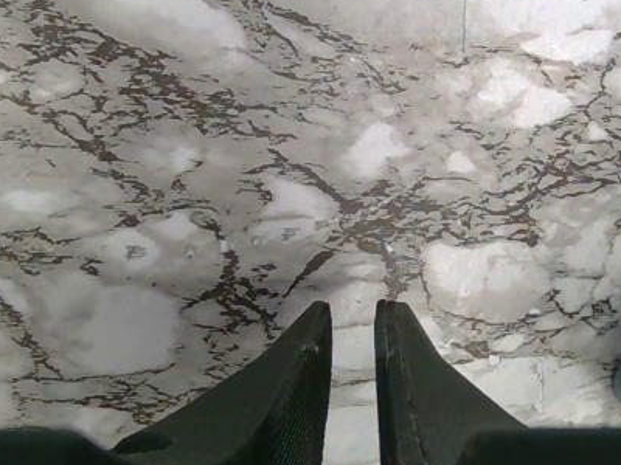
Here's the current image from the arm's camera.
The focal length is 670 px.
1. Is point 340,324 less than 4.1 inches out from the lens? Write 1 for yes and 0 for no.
0
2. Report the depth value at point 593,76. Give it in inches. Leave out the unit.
6.7
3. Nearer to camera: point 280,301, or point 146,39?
point 146,39
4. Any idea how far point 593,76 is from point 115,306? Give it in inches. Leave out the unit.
5.2
